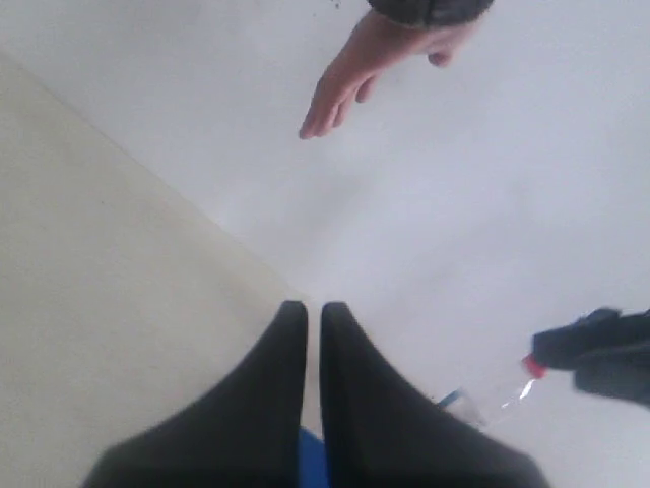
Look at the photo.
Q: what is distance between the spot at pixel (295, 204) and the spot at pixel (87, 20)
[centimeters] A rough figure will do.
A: 33 centimeters
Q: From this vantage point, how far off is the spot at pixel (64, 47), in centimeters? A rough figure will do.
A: 58 centimeters
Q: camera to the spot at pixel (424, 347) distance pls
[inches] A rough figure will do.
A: 33 inches
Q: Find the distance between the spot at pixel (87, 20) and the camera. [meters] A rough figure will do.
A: 0.57 meters
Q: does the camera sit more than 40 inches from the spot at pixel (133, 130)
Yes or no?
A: No
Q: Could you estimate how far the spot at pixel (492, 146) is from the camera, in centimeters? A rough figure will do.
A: 68 centimeters
